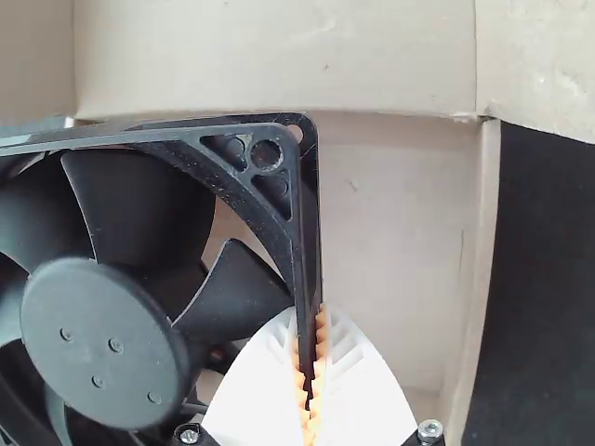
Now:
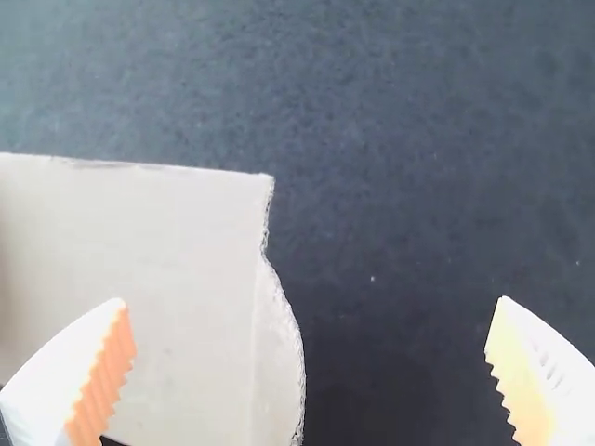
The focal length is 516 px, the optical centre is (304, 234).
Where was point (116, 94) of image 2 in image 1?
out of view
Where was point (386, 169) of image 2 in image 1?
out of view
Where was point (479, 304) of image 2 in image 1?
out of view
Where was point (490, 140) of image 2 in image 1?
out of view
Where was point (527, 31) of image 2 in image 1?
out of view
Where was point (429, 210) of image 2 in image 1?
out of view
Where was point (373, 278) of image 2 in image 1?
out of view
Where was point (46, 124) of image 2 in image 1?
out of view
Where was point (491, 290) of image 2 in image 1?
out of view
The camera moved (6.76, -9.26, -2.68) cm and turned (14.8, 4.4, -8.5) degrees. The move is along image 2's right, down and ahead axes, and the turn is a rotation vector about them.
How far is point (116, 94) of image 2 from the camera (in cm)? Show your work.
Same point in image 1: out of view, so can't triangulate
Depth ≈ 36.7 cm
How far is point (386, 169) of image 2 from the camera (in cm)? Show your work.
Same point in image 1: out of view, so can't triangulate
Depth ≈ 30.9 cm
